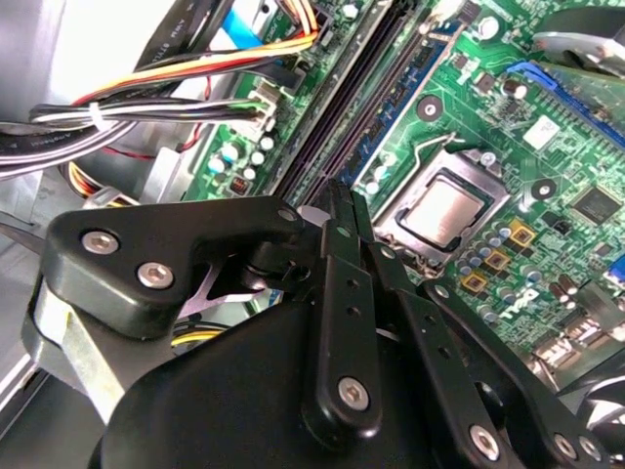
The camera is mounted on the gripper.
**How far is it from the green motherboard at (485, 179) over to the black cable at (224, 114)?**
The distance separating the green motherboard at (485, 179) and the black cable at (224, 114) is roughly 0.127 metres.

